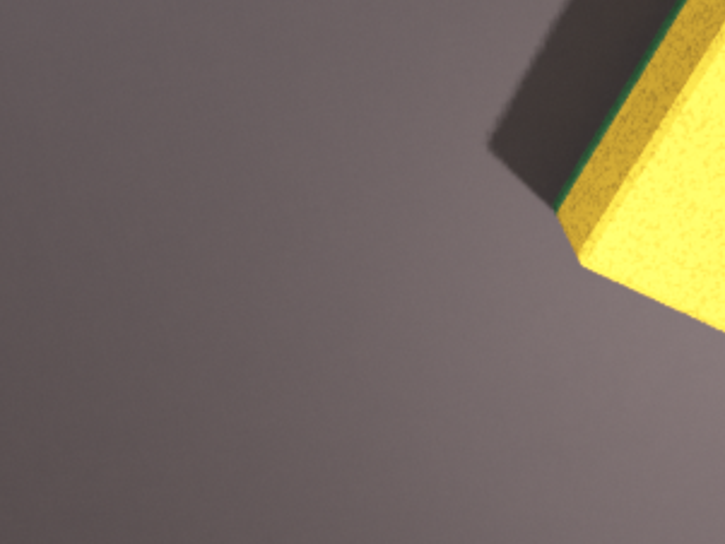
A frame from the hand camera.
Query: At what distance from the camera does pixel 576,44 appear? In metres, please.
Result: Its depth is about 0.338m.
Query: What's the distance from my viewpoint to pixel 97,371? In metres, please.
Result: Pixel 97,371 sits about 0.371m away.
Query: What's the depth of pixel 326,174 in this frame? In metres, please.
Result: Looks like 0.349m.
